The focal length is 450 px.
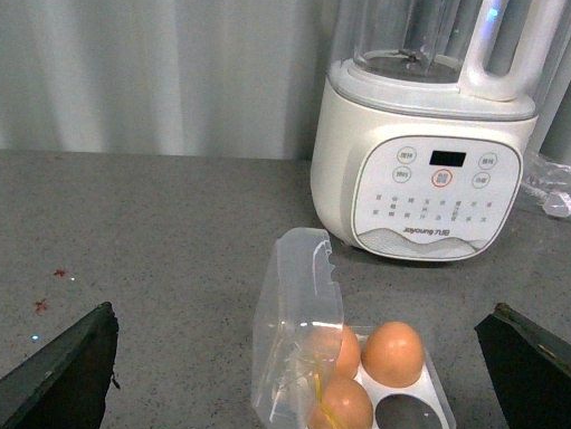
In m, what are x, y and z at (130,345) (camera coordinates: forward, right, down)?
(0.363, -0.130, 0.110)

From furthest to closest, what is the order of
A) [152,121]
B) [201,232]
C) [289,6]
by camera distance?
[152,121] → [289,6] → [201,232]

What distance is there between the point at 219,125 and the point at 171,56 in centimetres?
12.4

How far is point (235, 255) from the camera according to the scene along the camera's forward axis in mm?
484

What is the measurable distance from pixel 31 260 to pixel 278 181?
338 millimetres

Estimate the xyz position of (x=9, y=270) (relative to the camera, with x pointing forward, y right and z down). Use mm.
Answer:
(428, -277, 57)

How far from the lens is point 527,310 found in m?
0.457

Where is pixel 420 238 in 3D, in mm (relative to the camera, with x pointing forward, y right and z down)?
(457, 135, 24)

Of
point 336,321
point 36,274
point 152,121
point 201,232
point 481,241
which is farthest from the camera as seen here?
point 152,121

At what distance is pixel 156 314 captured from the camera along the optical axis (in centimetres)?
39.6

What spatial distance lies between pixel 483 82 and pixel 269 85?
1.004ft

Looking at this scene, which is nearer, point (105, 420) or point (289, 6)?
point (105, 420)

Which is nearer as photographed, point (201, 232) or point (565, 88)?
point (201, 232)

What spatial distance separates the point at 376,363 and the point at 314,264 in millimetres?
115

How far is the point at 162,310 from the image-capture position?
402 millimetres

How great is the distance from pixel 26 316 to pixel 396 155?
0.362 meters

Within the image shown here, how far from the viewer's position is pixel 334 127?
1.504 feet

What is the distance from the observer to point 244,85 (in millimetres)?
653

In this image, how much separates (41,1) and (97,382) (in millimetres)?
637

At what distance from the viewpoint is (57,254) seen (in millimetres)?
457

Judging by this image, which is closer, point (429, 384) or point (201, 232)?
point (429, 384)

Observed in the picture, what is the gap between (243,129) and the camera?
27.03 inches

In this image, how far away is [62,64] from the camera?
0.609 metres
